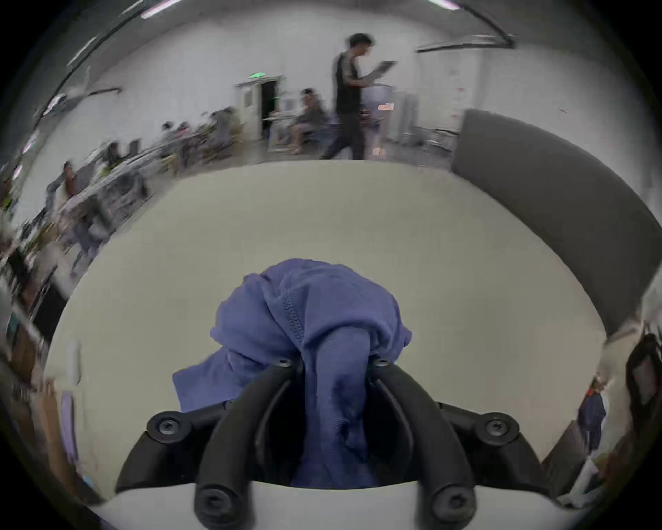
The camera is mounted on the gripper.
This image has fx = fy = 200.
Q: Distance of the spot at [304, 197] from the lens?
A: About 0.658 m from the camera.
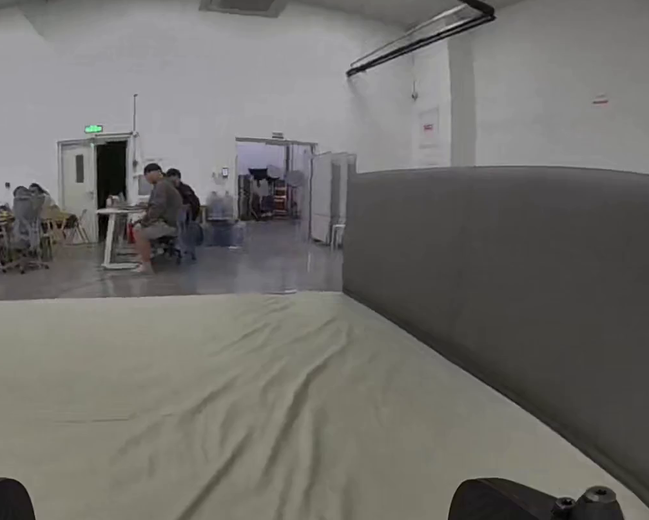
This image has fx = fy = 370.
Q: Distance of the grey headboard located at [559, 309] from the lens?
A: About 0.646 m from the camera.
